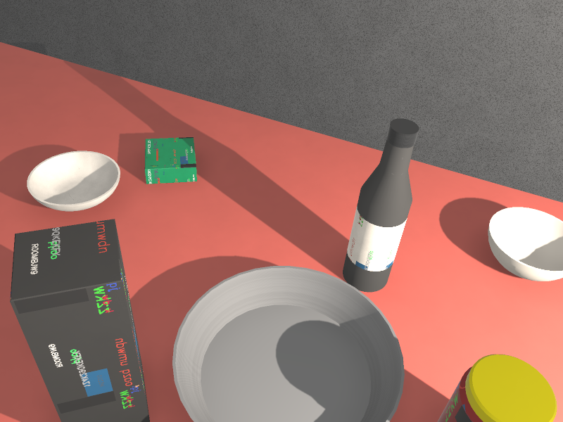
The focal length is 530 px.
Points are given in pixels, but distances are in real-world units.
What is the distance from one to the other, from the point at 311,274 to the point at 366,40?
1.735 feet

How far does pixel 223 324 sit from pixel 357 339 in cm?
15.7

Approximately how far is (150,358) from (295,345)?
6.36 inches

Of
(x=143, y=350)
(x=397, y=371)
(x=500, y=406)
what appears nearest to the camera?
(x=500, y=406)

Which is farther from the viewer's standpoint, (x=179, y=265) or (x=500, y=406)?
(x=179, y=265)

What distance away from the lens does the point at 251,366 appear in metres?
0.58

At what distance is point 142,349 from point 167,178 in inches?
11.61

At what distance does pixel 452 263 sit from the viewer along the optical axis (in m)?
0.73

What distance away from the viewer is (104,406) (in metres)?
0.49

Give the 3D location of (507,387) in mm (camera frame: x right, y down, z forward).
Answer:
(194, 151, 456)

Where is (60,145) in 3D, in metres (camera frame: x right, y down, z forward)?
(-0.359, -0.107, 0.867)

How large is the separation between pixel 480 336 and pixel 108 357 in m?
0.43

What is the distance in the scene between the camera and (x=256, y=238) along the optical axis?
2.428 feet

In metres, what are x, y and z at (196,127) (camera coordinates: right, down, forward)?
(-0.149, -0.146, 0.933)

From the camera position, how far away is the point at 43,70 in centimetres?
104.4

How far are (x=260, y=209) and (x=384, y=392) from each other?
33.2 centimetres

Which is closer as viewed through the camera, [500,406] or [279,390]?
[500,406]

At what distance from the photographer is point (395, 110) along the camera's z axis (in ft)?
3.42

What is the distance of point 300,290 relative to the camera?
64.8cm

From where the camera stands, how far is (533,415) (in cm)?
43.8

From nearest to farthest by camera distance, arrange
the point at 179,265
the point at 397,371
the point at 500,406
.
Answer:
the point at 500,406 < the point at 397,371 < the point at 179,265

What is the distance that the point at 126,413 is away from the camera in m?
0.51

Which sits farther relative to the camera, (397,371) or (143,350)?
(143,350)
